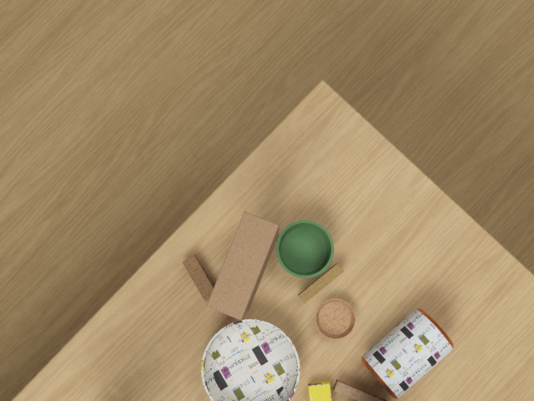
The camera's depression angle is 84°.
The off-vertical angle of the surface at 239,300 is 90°.
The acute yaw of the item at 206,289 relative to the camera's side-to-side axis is 59°.
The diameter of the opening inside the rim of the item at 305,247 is 0.074 meters.
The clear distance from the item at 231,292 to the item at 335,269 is 0.057 meters.
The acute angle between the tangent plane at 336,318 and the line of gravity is 90°.
